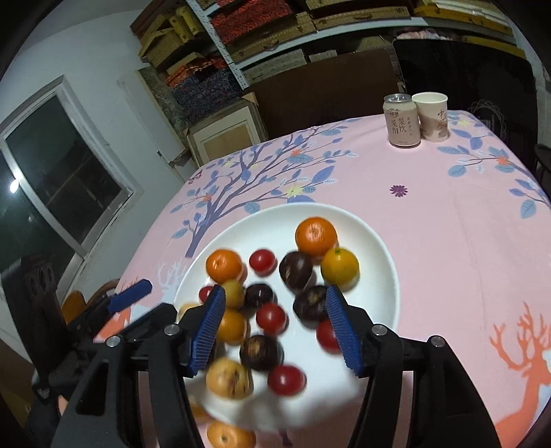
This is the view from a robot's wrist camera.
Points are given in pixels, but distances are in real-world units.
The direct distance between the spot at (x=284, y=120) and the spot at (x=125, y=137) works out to 108.2 cm.
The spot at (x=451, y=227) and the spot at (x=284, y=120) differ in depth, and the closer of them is the spot at (x=451, y=227).
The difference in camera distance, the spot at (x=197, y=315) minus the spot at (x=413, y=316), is -6.8 cm.
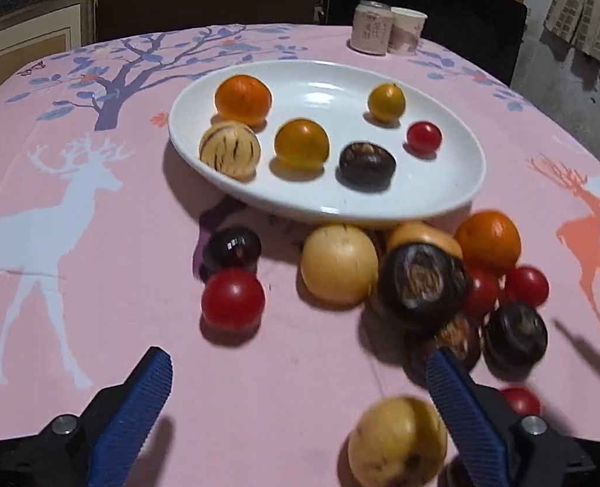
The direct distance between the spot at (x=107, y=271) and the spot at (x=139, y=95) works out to 25.5 cm.
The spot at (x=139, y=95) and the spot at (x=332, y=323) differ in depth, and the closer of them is the spot at (x=332, y=323).
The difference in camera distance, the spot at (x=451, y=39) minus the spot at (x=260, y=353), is 112.1 cm.
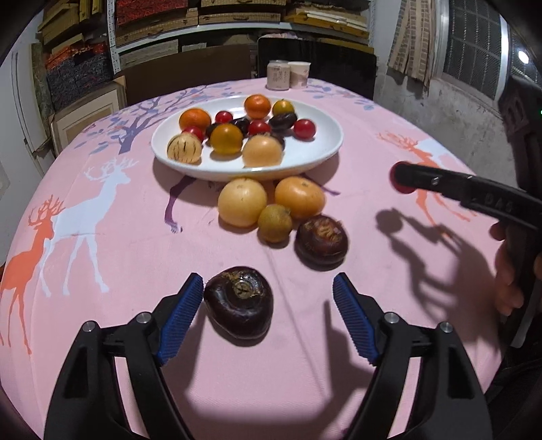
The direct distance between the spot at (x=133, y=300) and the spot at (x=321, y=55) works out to 161.9 cm.
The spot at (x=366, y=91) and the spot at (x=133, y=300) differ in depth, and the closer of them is the spot at (x=133, y=300).
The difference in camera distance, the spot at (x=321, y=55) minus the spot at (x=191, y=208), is 87.5 cm.
